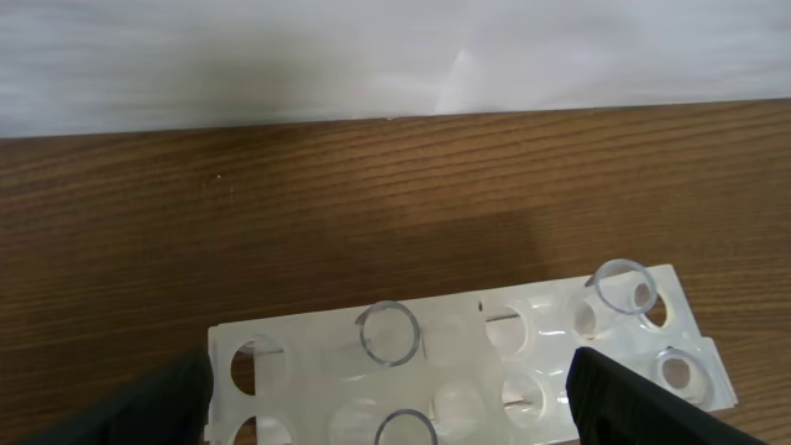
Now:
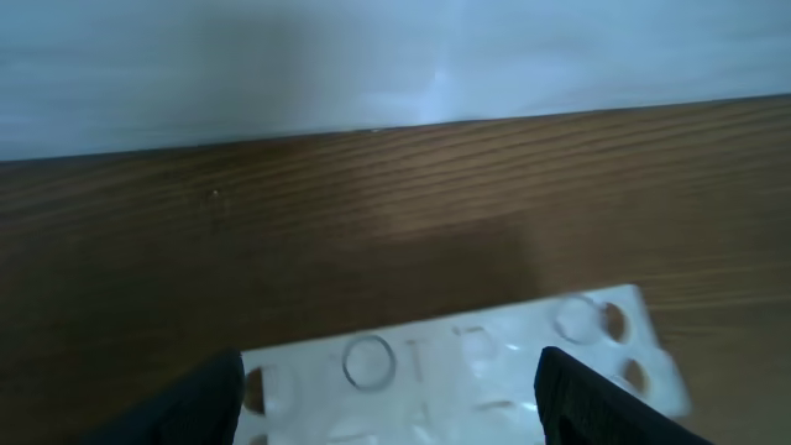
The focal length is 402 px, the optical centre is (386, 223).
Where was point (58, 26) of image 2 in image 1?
out of view
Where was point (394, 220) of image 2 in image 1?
[410, 211]
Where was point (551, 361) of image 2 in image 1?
on the gripper
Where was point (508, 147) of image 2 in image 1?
[528, 140]
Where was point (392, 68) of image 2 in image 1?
[412, 48]
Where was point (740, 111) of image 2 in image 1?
[765, 112]
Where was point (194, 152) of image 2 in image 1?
[198, 135]
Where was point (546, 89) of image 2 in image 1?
[569, 80]
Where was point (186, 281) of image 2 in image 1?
[184, 269]
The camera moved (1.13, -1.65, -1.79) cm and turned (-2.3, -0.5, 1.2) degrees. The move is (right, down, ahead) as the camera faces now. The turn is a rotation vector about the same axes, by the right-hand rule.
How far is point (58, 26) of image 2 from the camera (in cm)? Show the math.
Match in image 1: out of view, so can't triangulate
Depth ≈ 18.6 cm
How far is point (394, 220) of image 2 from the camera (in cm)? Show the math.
Match in image 1: (410, 211)
Lens distortion: small
With the camera's turn undone = (410, 211) rotated by (2.3, 0.5, -1.2) degrees = (413, 194)
Shift in y = 194 − 220 = -26 px
Pixels from centre = 194 − 223 = -29 px
Depth = (focal length × move down − pixels from centre × move ahead) ÷ shift = (402 × (-1.65) − (-29) × (-1.79)) ÷ (-26) = (-663.3 − 51.91) ÷ (-26) = -715.21 ÷ (-26) = 27.5 cm
